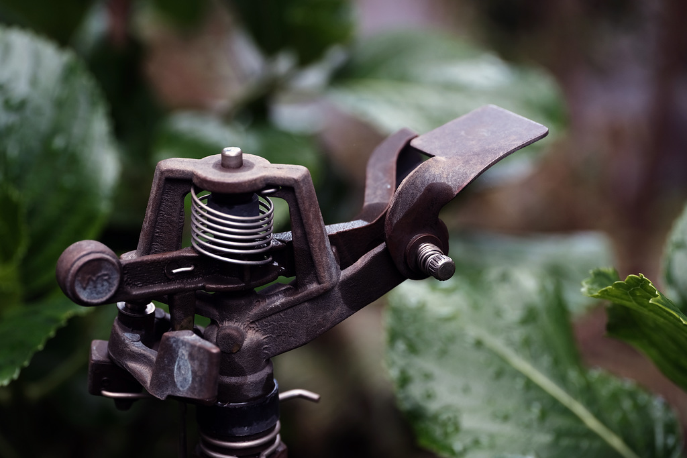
Which one is farther, camera-wise: the small metal pin at (435, 262) or the large green leaf at (438, 83)?
large green leaf

What's the depth of the coil spring at (232, 232) in this frame, in millimetres? Leave out the unit.
223

What distance separates point (400, 244) from the camera, in millimetres? Leave out the unit.
241

Camera-wise, point (264, 226) or point (390, 51), which is closer?
point (264, 226)

